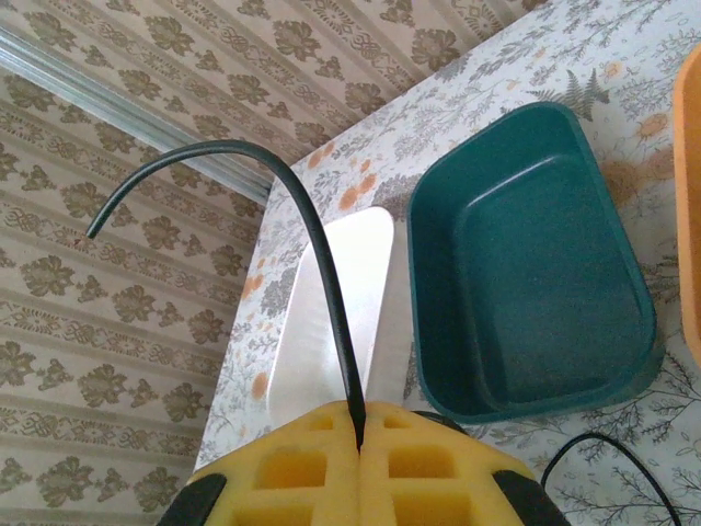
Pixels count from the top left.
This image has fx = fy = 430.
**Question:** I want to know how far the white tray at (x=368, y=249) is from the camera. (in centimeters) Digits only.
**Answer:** 52

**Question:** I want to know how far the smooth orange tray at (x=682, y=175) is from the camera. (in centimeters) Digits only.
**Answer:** 24

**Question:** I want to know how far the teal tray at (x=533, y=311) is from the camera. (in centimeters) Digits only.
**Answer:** 34

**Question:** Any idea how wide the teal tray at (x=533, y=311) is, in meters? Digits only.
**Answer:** 0.16

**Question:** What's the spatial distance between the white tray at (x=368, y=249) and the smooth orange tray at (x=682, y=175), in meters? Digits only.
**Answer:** 0.33

